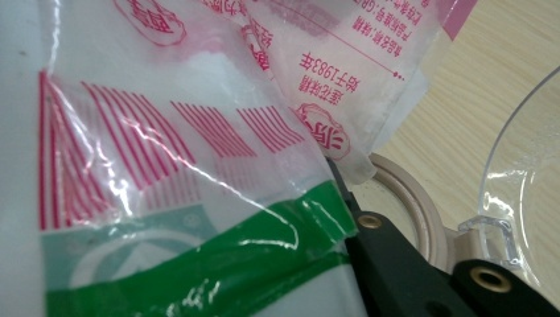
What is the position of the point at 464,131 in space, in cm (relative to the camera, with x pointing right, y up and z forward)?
(16.3, 2.4, 24.9)

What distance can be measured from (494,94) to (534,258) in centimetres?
15.3

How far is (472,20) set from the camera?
33.2cm

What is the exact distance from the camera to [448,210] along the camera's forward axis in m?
0.213

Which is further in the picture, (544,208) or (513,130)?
(513,130)

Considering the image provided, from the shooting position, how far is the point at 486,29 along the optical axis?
0.320 m

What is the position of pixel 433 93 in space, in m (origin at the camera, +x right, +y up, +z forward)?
(0.150, 0.064, 0.276)

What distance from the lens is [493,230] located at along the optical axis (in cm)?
20.2

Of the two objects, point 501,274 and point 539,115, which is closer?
point 501,274

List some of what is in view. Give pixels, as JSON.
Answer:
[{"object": "green band", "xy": [218, 258]}]

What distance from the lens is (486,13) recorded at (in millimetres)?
336

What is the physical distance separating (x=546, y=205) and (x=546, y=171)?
3.2cm

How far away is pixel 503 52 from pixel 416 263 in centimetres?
34.3

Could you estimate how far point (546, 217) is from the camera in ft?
0.673

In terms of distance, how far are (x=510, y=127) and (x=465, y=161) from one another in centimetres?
6.0

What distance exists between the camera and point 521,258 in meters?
0.192

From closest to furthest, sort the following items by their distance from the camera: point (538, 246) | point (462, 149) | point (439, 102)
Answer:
point (538, 246)
point (462, 149)
point (439, 102)

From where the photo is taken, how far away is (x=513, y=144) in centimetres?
23.9
